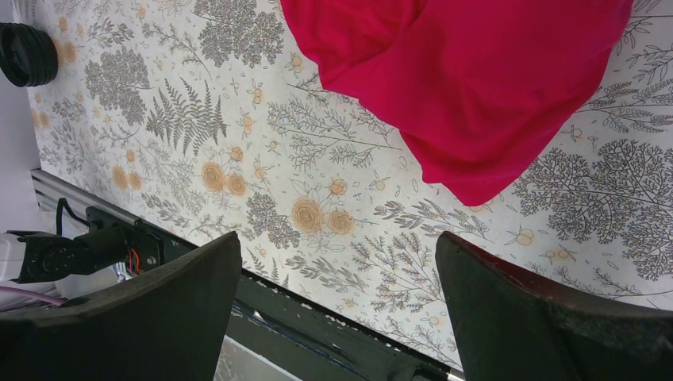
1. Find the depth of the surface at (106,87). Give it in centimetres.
50.3 cm
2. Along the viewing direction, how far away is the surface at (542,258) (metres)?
0.285 m
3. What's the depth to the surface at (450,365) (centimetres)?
35.3 cm
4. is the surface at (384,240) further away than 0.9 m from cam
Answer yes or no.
No
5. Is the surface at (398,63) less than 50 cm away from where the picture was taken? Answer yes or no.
Yes
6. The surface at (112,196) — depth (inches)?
22.6 in
